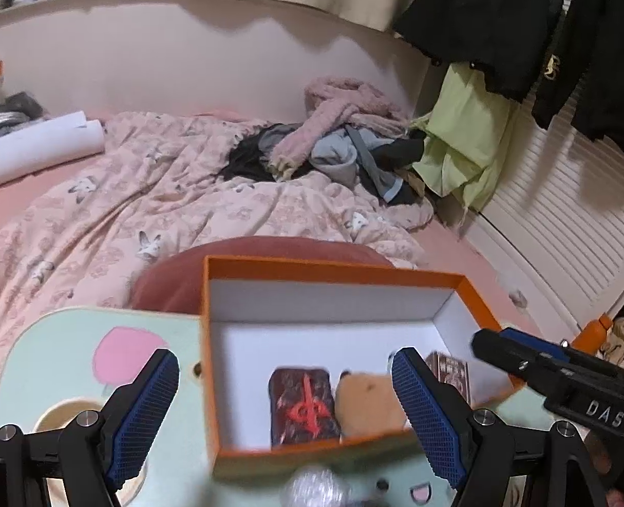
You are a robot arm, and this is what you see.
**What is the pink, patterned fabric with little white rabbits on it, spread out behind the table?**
A blanket or bedding

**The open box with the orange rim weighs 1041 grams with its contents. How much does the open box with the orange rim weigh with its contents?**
It weighs 1041 grams with its contents.

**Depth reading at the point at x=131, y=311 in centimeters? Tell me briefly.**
Roughly 21.3 cm.

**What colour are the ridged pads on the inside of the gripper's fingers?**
The ridged pads are dark blue.

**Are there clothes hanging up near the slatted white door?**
Yes, some clothes are hanging there.

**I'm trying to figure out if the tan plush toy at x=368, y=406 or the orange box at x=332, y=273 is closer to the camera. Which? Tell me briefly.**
The tan plush toy, it seems.

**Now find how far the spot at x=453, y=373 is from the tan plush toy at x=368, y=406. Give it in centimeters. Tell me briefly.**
Somewhere around 10.0 cm.

